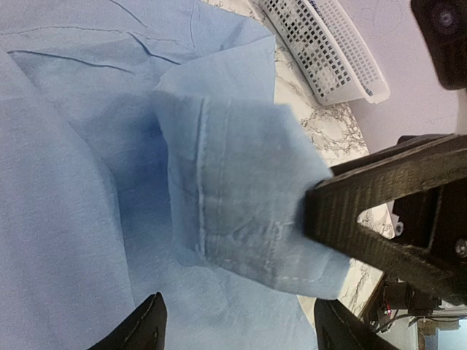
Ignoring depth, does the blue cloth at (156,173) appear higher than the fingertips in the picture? yes
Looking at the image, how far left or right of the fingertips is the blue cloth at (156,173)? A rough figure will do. left by 8 centimetres
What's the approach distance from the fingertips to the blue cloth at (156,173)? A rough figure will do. approximately 14 centimetres
